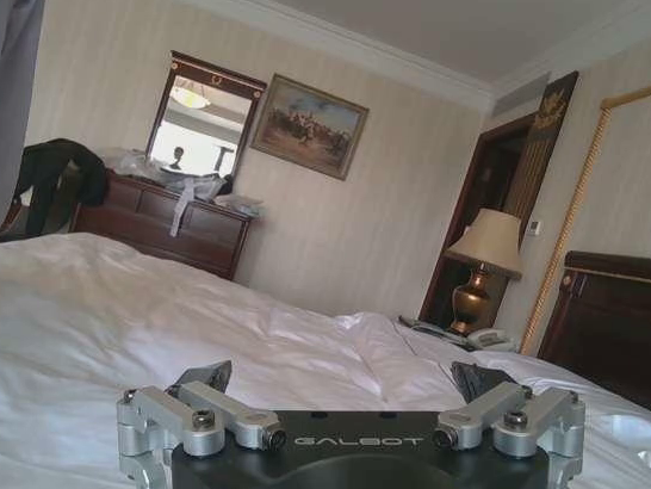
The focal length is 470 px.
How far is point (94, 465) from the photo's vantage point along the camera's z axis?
0.470 meters

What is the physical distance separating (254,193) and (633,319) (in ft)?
9.083

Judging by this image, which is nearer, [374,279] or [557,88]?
[557,88]

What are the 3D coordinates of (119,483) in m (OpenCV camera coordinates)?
(-0.208, 0.242, 0.455)

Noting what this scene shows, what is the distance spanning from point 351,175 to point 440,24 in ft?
4.181

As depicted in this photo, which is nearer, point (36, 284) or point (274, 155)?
point (36, 284)

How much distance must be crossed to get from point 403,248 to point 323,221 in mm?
718

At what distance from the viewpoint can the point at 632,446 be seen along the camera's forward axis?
4.005 ft

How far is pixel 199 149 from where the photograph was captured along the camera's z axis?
3.683 metres

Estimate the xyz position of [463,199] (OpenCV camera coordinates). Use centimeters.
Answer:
(114.5, -37.1, 391.1)

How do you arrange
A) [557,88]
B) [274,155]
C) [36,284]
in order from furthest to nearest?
[274,155] → [557,88] → [36,284]

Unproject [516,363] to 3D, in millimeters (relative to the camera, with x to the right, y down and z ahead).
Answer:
(738, 459, 1784)

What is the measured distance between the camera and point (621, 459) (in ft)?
2.734

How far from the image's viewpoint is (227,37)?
12.177ft

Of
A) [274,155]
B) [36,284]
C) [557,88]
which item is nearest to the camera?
[36,284]

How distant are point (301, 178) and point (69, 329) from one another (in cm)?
313.8

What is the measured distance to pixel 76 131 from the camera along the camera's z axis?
3601 millimetres

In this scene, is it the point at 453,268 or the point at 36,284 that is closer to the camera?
the point at 36,284

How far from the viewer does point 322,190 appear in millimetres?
3860

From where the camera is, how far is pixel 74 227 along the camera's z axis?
3184mm

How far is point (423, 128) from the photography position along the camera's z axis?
3.934 m

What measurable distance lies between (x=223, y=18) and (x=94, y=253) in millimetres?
2818

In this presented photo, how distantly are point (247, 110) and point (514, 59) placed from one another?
6.653 ft
